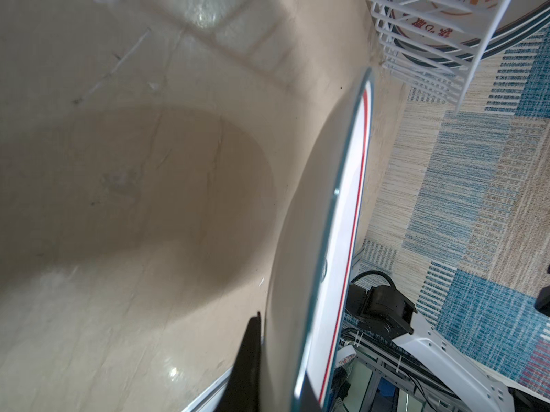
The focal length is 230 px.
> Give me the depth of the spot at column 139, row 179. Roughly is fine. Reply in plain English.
The distance from the camera to the spot at column 139, row 179 is 10cm.
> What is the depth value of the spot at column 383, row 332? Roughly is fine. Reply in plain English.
From the lens, the spot at column 383, row 332 is about 44cm away.
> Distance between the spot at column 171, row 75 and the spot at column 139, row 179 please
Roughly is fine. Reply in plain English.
Straight-line distance, the spot at column 171, row 75 to the spot at column 139, row 179: 5cm.
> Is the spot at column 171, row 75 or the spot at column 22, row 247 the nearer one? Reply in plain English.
Of the spot at column 171, row 75 and the spot at column 22, row 247, the one in front from the camera's view is the spot at column 22, row 247.
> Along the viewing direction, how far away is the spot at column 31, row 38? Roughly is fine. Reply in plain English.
The spot at column 31, row 38 sits 7cm from the camera.
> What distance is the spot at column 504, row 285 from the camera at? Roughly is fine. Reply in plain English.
The camera sees the spot at column 504, row 285 at a depth of 61cm.
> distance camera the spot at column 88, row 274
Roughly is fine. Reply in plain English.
The range from the camera to the spot at column 88, row 274 is 10cm.
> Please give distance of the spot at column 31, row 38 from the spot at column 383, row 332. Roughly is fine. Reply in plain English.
The distance separating the spot at column 31, row 38 and the spot at column 383, row 332 is roughly 53cm.
